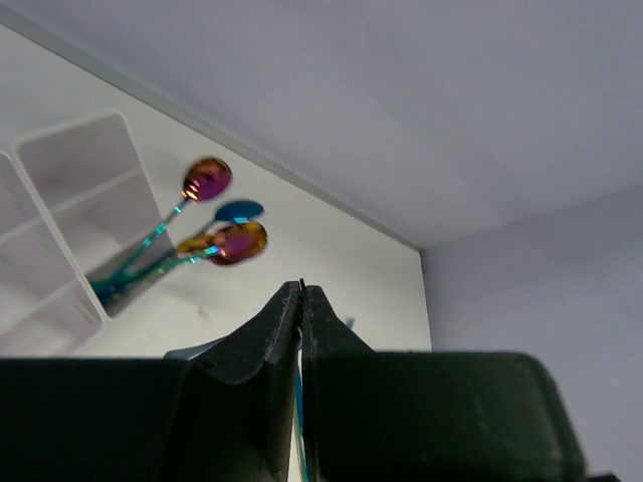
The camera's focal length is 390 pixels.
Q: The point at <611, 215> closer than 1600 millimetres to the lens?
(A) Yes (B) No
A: (A)
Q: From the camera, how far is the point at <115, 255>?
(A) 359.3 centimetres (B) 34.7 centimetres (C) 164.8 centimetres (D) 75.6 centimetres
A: (B)
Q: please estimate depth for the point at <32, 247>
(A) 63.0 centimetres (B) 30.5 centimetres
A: (B)
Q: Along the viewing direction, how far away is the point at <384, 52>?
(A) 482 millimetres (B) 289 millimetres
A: (A)
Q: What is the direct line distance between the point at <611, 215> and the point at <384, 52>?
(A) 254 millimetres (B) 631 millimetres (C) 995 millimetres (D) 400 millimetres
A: (B)
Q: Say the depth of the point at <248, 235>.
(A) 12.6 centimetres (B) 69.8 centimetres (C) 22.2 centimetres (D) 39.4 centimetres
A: (D)
